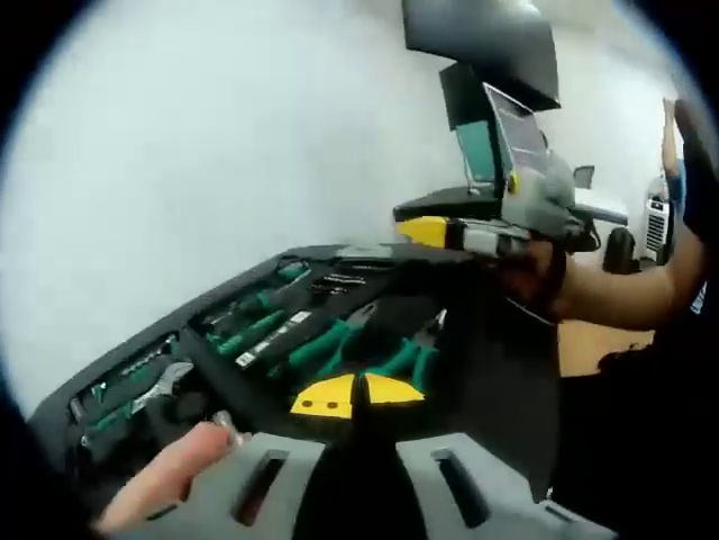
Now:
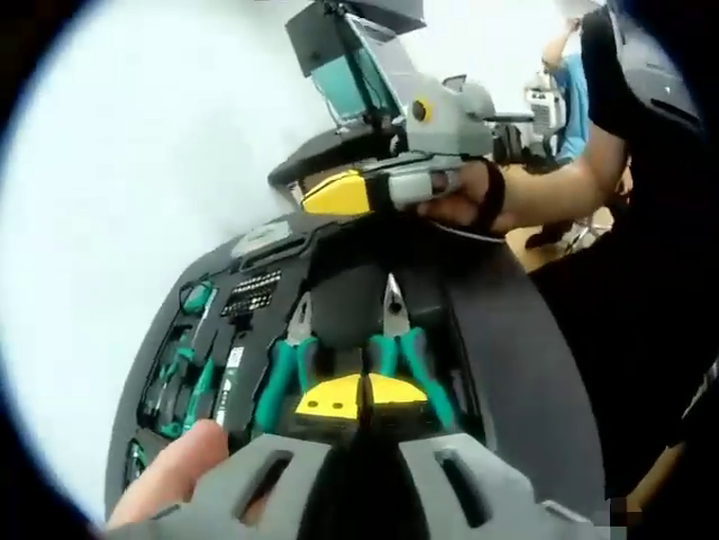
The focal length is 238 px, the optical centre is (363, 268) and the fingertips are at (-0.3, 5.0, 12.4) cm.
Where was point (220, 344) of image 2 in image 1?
[293, 304]
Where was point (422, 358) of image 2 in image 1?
[426, 369]
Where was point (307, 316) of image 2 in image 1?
[369, 313]
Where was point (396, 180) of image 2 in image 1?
[470, 232]
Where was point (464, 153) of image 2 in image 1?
[535, 229]
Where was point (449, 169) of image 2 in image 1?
[515, 237]
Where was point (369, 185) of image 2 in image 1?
[447, 228]
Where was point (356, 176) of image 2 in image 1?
[443, 219]
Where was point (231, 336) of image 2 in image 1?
[305, 303]
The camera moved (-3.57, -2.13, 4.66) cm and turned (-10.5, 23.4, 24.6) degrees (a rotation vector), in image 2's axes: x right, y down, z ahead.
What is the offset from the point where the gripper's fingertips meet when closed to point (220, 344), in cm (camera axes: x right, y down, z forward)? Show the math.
Same point in image 1: (293, 304)
Lens distortion: too large to triangulate
Depth by eye ≈ 20.2 cm
Right of the camera ≈ -14.6 cm
Down from the camera ≈ 7.8 cm
Offset = (right, down, depth) - fingertips = (-14.6, 7.8, 20.2) - (-0.3, 5.0, 12.4) = (-14.3, 2.8, 7.8) cm
Between the fingers? no
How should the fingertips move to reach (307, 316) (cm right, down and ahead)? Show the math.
Same point in image 1: (369, 313)
Lens distortion: small
Corrected for the turn = (369, 313) rotated by (10.5, -23.4, -24.6) degrees = (281, 286)
Disparity in y = 286 - 316 = -30 px
Pixels from centre = 286 - 268 = 18 px
Depth = (focal length * move down - pixels from centre * move ahead) / disparity = (238 * (-2.13) - 18 * 4.66) / (-30) = (-506.94 - 83.88) / (-30) = -590.82 / (-30) = 19.7 cm
Right of the camera ≈ -4.8 cm
Down from the camera ≈ 4.1 cm
Offset = (right, down, depth) - fingertips = (-4.8, 4.1, 19.7) - (-0.3, 5.0, 12.4) = (-4.5, -0.9, 7.3) cm
Between the fingers? no
